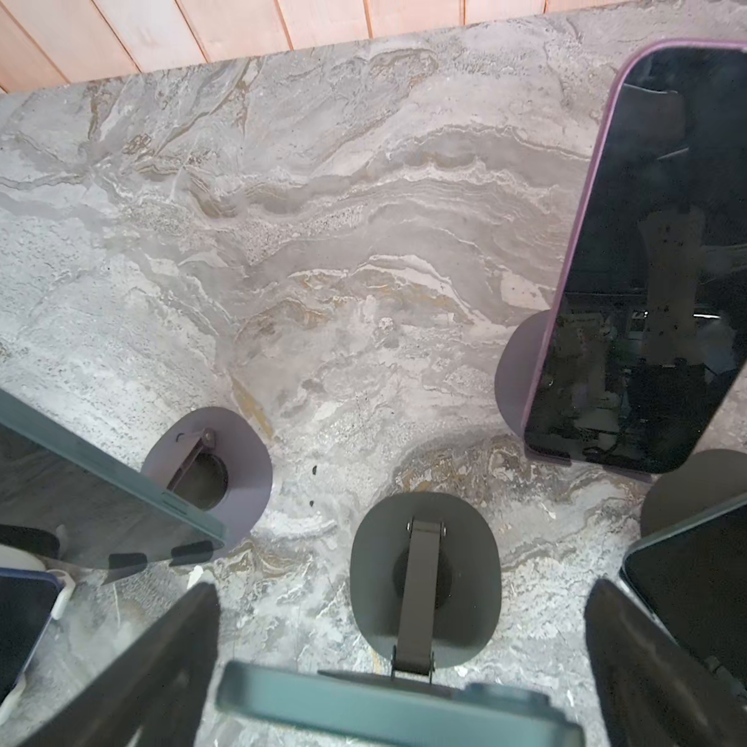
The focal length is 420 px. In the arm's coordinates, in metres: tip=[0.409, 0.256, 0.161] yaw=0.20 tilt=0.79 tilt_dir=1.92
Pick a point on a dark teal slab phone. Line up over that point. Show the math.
Dark teal slab phone: pixel (394, 711)
Where the gripper would land: (434, 551)
Error right in the picture ≈ 0.003 m
Error up in the picture ≈ -0.013 m
Picture right, in the arm's axes = (cos(yaw), sin(yaw)) = (cos(0.20), sin(0.20)) = (0.980, 0.199)
Picture up, in the arm's axes = (-sin(yaw), cos(yaw)) = (-0.199, 0.980)
Move = error right × picture right + error up × picture up = 0.003 × (0.980, 0.199) + (-0.013) × (-0.199, 0.980) = (0.006, -0.012) m
New position = tip + move = (0.409, 0.256) + (0.006, -0.012) = (0.415, 0.244) m
Length of the move = √(0.006² + (-0.012)²) = 0.013 m
Lined up already (within 0.02 m)? 0.013 < 0.02, so yes
